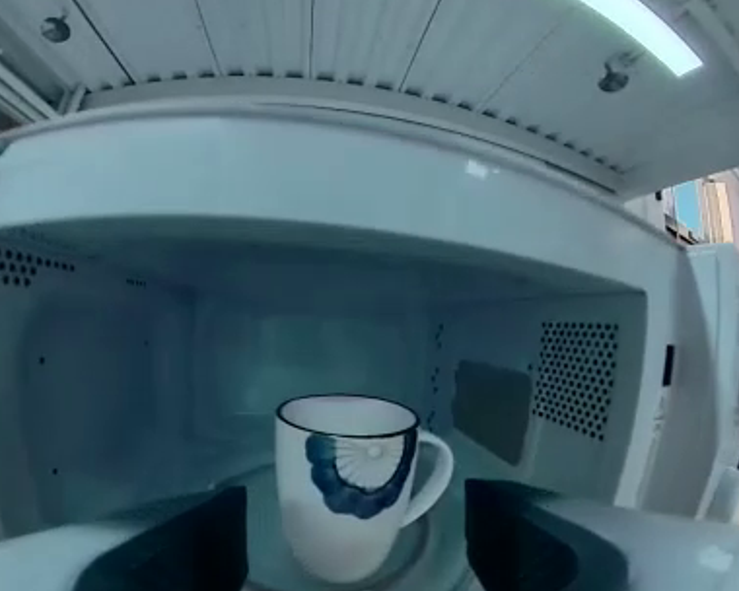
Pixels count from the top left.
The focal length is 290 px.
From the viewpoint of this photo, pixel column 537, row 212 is 10.3 centimeters away.
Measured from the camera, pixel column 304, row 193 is 8.5 centimeters away.
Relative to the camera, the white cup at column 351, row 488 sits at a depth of 10.6 centimeters.
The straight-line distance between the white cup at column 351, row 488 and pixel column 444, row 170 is 12.7 centimeters.
